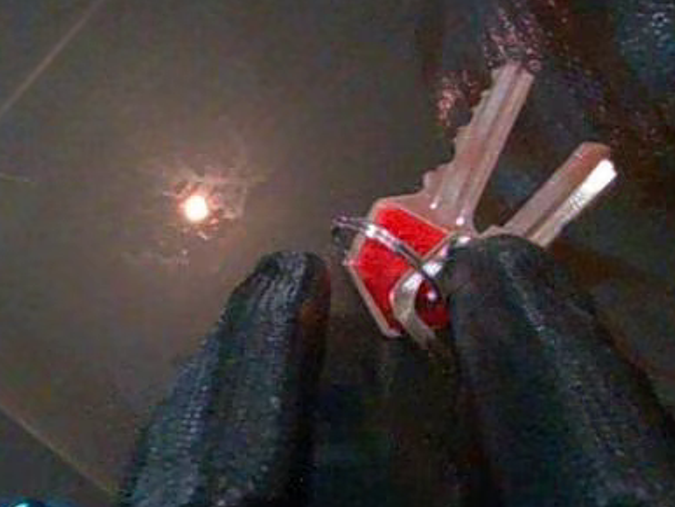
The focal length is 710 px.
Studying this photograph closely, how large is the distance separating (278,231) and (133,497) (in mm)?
77

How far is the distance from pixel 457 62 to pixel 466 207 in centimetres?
3.8

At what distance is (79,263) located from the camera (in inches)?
5.56

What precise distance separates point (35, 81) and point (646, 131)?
0.132 meters

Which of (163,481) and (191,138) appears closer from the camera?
(163,481)

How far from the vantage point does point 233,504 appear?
62 mm

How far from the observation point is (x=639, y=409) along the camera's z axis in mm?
67

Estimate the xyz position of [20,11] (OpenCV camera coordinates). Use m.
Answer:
(-0.076, -0.058, 0.165)

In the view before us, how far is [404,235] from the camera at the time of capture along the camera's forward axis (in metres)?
0.116

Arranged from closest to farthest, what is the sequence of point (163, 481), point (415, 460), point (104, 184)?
1. point (163, 481)
2. point (415, 460)
3. point (104, 184)

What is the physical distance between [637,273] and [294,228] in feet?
0.206

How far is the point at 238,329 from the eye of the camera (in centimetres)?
7.9

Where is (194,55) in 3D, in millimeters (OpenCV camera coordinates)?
(-32, -44, 155)

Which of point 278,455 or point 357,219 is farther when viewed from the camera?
point 357,219

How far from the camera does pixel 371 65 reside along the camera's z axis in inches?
5.81

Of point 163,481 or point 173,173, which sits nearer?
point 163,481

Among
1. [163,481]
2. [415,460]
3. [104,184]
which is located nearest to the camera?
[163,481]

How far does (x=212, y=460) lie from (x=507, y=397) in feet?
0.101

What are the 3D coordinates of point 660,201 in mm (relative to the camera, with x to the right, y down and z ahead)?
(60, -10, 131)

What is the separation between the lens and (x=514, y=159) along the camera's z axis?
0.440ft

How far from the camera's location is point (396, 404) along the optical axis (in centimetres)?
11.9

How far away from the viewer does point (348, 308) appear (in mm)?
125
